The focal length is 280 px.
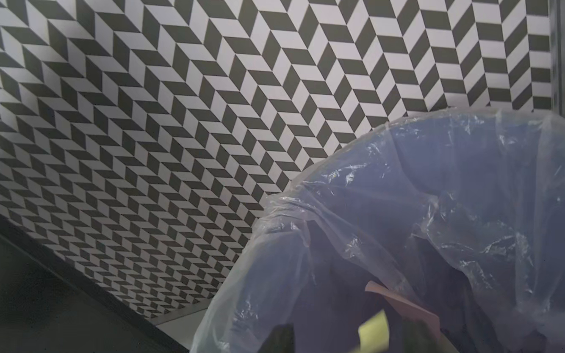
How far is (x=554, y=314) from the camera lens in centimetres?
15.5

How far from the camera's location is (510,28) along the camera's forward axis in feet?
0.874

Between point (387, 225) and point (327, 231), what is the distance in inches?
2.43

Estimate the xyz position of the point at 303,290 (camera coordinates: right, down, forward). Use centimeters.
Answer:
(1.9, 8.7, 23.4)

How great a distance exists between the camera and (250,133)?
1.312ft

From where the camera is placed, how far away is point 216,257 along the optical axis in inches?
23.43

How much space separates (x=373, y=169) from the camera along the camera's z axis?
237mm

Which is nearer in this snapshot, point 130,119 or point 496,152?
point 496,152

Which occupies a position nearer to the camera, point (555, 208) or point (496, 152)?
point (555, 208)

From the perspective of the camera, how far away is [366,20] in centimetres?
28.7

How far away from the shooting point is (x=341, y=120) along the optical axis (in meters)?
0.368

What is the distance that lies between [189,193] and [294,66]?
26.8cm

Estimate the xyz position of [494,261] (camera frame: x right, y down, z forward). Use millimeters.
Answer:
(171, 64, 207)

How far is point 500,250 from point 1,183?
0.668m

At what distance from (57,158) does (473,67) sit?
0.571 m

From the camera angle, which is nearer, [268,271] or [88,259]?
[268,271]

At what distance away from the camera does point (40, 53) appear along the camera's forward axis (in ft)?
1.176

